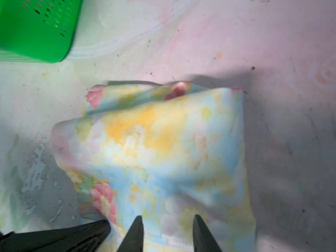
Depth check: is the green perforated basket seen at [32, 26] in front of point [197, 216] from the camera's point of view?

nope

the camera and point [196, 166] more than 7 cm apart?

yep

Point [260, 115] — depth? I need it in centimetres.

about 12.8 cm

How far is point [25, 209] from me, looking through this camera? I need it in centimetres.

about 24.8 cm

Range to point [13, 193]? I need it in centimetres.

about 26.9 cm

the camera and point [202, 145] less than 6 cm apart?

nope

